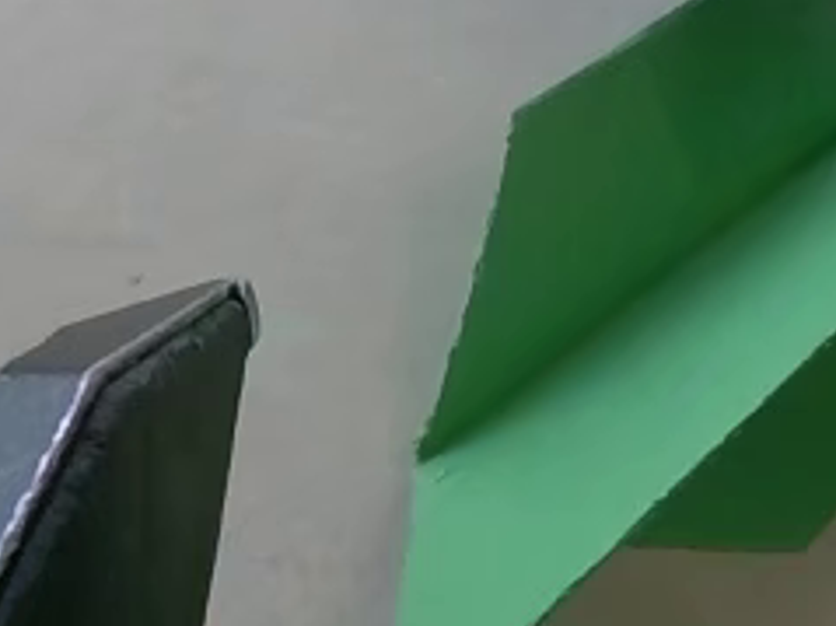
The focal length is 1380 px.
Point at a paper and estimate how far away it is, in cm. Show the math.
Pixel: (739, 271)
Opposite edges: (489, 236), (818, 529)
Apparent size = sqrt((818 - 489)^2 + (529 - 236)^2) = 441 px
True size: about 6.2 cm
Distance from the camera = focal length * true size / apparent size = 1380 * 6.2 / 441 = 19.4 cm
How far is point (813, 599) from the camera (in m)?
0.19
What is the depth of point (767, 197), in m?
0.22
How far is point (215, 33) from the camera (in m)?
0.23
